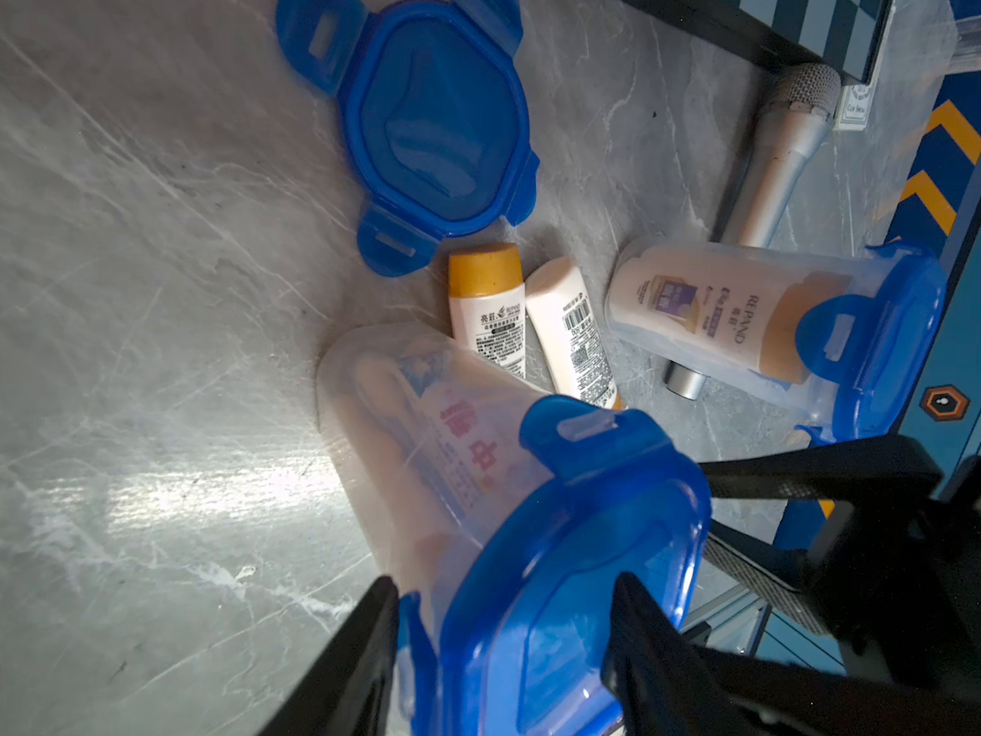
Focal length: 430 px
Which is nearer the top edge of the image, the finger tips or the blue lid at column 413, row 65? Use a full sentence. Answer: The blue lid at column 413, row 65 is closer to the top edge than the finger tips.
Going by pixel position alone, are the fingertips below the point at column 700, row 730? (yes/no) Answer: No.
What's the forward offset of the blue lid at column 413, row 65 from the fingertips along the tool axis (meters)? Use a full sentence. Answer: Moving straight along its axis, the tool tip reaches the level of the blue lid at column 413, row 65 after 0.14 m.
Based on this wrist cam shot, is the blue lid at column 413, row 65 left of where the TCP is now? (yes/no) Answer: yes
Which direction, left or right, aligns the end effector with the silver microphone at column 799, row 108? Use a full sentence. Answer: With respect to the fingers, the silver microphone at column 799, row 108 is located on the right.
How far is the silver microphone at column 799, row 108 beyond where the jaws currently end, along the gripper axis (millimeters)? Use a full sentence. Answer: Along the gripper's pointing direction, the silver microphone at column 799, row 108 lies ahead of the fingertips by 268 mm.
